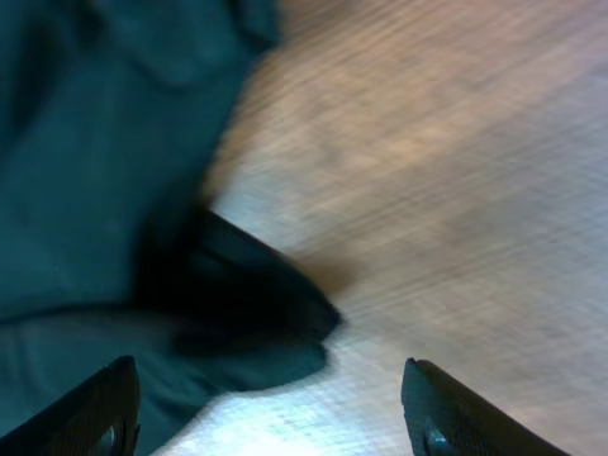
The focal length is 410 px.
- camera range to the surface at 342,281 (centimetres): 13
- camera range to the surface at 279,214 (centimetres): 13
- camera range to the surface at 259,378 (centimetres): 13
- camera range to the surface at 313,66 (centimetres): 12
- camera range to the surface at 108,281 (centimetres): 14
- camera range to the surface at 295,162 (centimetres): 12
